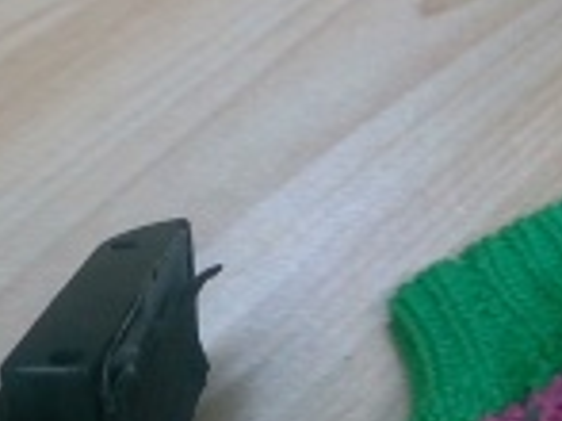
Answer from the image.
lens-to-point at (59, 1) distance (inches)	5.9
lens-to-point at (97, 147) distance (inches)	5.2
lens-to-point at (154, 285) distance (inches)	3.4
